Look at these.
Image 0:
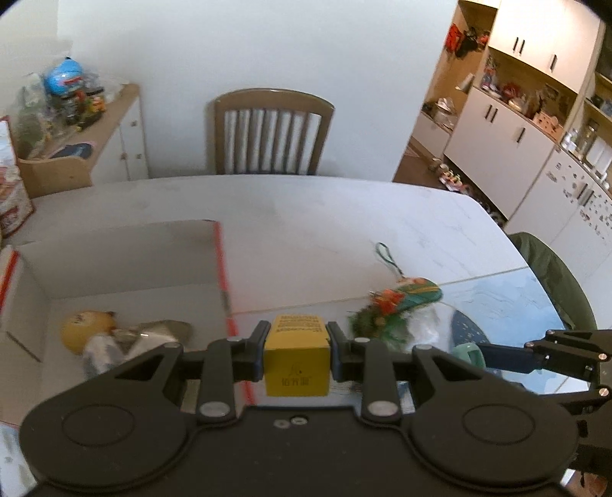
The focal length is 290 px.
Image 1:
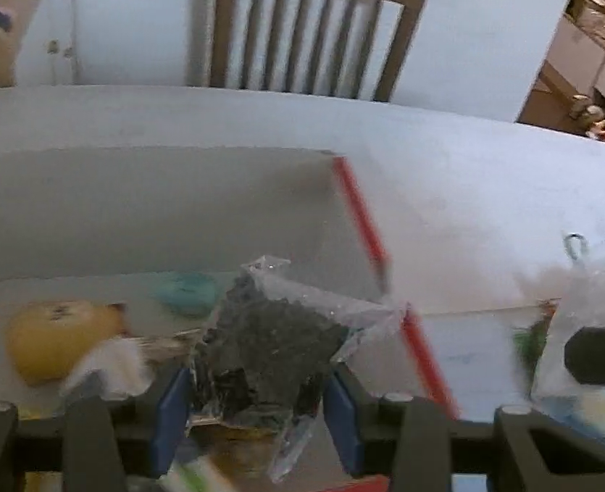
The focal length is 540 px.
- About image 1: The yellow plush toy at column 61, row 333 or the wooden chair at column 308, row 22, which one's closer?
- the yellow plush toy
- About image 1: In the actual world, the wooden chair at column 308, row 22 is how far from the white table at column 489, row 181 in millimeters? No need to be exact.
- The distance is about 736 millimetres.
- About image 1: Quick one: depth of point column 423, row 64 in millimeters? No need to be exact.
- Looks like 1377 millimetres.
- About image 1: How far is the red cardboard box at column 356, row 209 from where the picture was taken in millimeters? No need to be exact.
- Close to 326 millimetres.
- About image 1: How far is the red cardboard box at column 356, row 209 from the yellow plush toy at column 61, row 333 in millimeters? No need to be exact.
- Looks like 189 millimetres.
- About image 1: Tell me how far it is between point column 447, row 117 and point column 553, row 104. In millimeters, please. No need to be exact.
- 2423 millimetres or so.
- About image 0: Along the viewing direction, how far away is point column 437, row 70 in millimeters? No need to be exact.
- The camera is 2293 millimetres from point column 437, row 70.
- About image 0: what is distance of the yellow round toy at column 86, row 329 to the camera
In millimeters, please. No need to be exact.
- Maybe 246 millimetres.
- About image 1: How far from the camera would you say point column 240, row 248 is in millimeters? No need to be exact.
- I'd say 392 millimetres.
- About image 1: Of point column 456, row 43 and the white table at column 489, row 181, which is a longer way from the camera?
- Point column 456, row 43.
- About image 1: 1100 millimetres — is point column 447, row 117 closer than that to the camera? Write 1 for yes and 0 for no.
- 1
